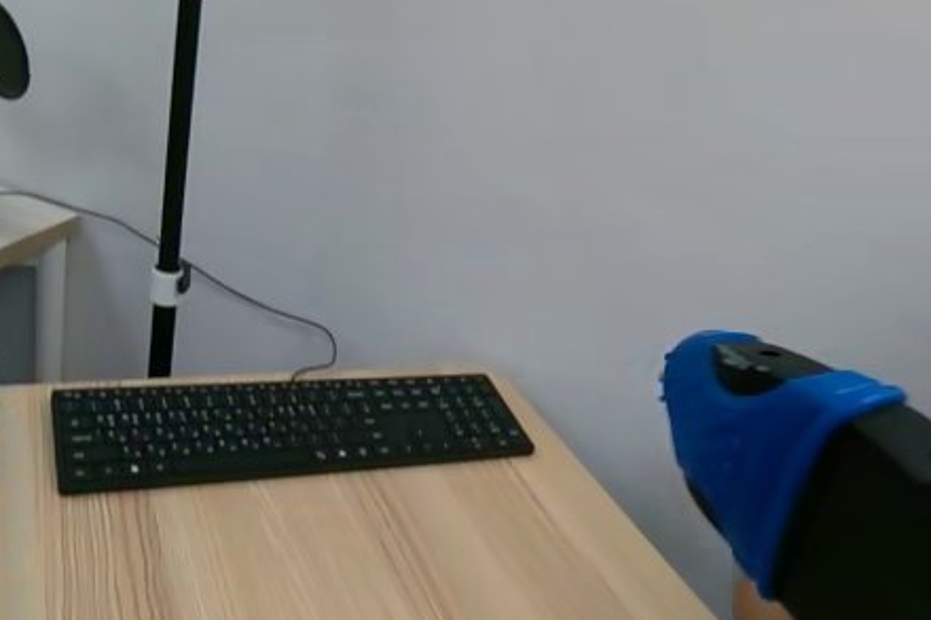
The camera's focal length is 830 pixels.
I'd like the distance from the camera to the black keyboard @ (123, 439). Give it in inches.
Approximately 25.5 inches.
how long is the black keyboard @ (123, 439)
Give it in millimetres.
Approximately 404 millimetres.
